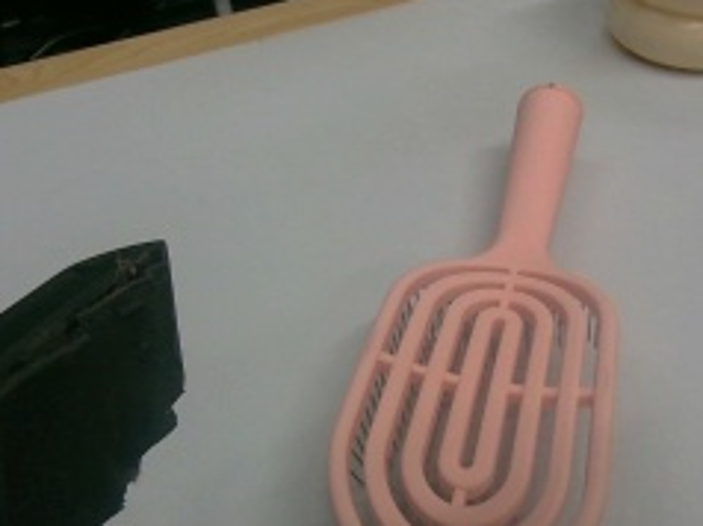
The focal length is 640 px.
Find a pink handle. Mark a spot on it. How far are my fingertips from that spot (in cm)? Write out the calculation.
Where the fingertips would meet: pixel (489, 288), depth ≈ 11.4 cm
Pink handle: pixel (550, 110), depth ≈ 28.3 cm
Ahead = object depth - fingertip depth = 28.3 - 11.4 = 16.9 cm
Right of the fingertips ≈ 4.2 cm
Down from the fingertips ≈ -6.7 cm
Total distance = sqrt(ahead^2 + right^2 + down^2) = sqrt(16.9^2 + 4.2^2 + (-6.7)^2) = 18.7 cm
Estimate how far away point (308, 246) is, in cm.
27.6
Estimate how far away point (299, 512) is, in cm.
19.3
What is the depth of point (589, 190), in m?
0.297
